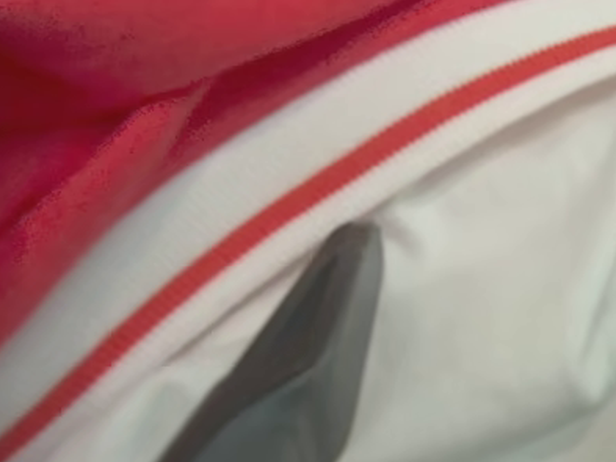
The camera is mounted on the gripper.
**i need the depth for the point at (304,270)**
10 centimetres

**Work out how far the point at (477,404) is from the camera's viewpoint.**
10 centimetres

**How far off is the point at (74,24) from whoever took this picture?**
9 centimetres

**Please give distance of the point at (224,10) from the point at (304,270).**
3 centimetres

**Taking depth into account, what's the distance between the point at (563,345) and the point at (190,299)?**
5 centimetres

